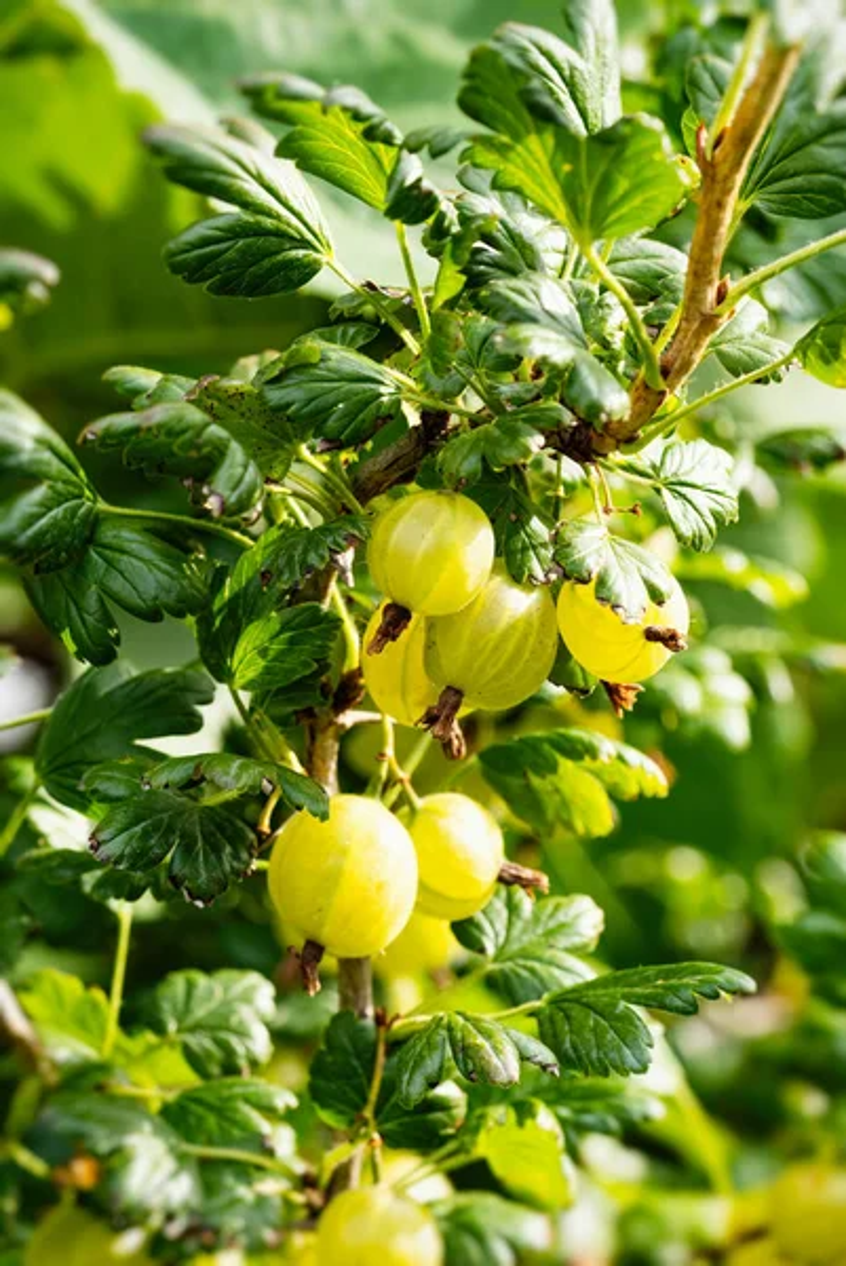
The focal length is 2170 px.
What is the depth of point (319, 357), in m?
0.285
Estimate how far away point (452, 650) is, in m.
0.292
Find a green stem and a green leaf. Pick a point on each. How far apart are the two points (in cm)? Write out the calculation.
Green stem: pixel (705, 401), depth ~ 29.0 cm
Green leaf: pixel (614, 1018), depth ~ 30.4 cm
Offset in the image plane ~ 8.6 cm
Depth offset = 30.4 - 29.0 = 1.4 cm
Distance = sqrt(offset in the image plane**2 + depth offset**2) = sqrt(8.6**2 + 1.4**2) = 8.7 cm
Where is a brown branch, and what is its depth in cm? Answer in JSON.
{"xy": [714, 237], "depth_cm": 27.4}
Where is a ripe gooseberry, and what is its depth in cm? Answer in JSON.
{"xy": [490, 653], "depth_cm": 28.8}
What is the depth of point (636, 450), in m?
0.297
